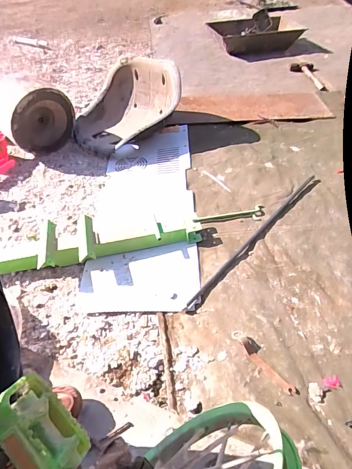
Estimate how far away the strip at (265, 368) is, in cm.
70.1
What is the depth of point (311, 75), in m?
1.617
